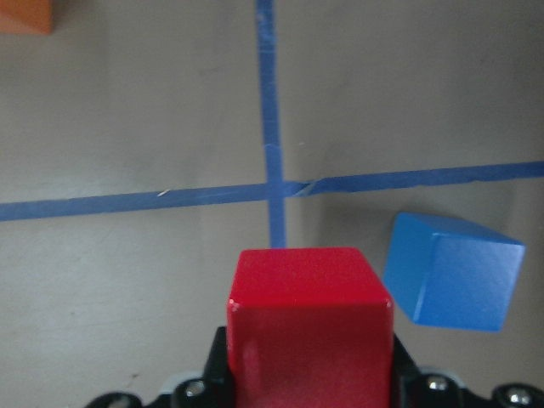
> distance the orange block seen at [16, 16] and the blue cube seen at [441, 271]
About 231 mm
